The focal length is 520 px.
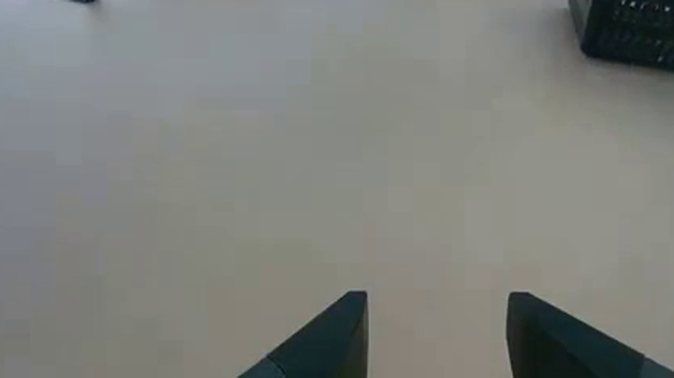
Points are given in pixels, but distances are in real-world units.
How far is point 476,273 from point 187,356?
11.8 centimetres

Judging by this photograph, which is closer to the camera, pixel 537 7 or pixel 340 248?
pixel 340 248

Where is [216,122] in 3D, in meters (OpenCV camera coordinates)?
(-0.062, -0.034, 0.280)

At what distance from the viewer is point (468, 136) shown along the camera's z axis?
0.925ft

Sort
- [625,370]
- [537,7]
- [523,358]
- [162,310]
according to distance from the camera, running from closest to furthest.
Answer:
[625,370], [523,358], [162,310], [537,7]

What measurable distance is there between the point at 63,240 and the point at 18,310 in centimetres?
3.4

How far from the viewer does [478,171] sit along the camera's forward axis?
262 mm

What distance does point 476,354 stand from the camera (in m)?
0.187

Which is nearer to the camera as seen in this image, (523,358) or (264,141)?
(523,358)

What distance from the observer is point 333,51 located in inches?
13.34

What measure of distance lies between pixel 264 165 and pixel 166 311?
0.088 meters

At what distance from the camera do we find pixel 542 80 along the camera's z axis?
33.0cm

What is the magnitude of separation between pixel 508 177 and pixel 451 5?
19.6 cm

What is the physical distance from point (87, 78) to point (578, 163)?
27.3 cm

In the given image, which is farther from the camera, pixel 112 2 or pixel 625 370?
pixel 112 2

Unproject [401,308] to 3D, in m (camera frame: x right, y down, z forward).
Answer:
(0.026, 0.047, 0.201)

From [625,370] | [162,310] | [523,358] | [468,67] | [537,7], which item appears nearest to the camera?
[625,370]

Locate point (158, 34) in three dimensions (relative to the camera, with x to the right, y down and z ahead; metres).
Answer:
(-0.109, -0.096, 0.341)

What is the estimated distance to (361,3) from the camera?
0.392 metres

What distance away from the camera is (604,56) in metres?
0.345

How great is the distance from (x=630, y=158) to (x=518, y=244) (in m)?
0.105

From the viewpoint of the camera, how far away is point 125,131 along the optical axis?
10.67 inches

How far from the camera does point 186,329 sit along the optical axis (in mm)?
192
